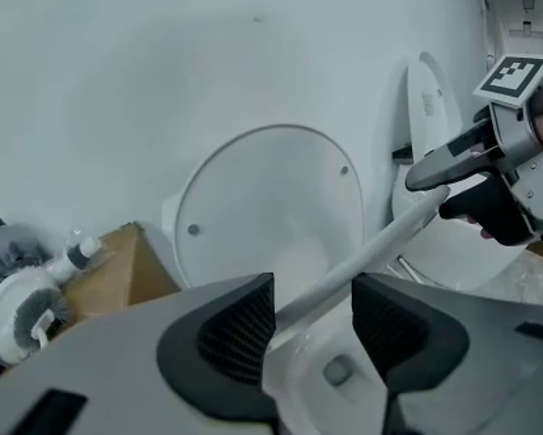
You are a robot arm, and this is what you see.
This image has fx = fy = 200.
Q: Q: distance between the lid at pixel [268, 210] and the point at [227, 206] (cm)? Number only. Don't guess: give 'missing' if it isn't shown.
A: 6.4
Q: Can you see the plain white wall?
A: yes
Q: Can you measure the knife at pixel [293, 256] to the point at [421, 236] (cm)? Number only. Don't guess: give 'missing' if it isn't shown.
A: missing
